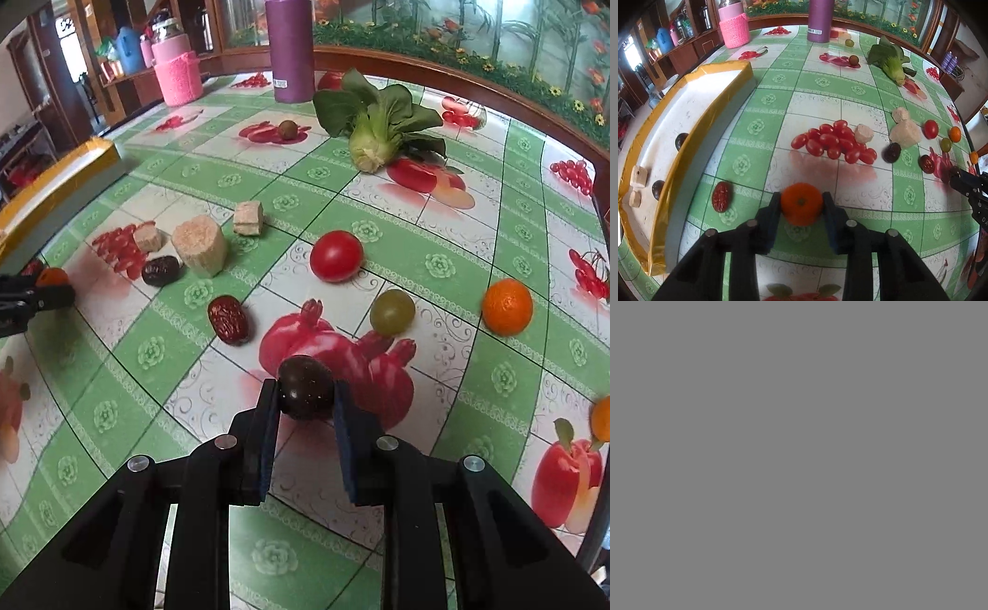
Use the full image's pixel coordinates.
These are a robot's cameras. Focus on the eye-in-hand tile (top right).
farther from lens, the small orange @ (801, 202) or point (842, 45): point (842, 45)
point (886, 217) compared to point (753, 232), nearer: point (753, 232)
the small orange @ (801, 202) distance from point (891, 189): 10.4 cm
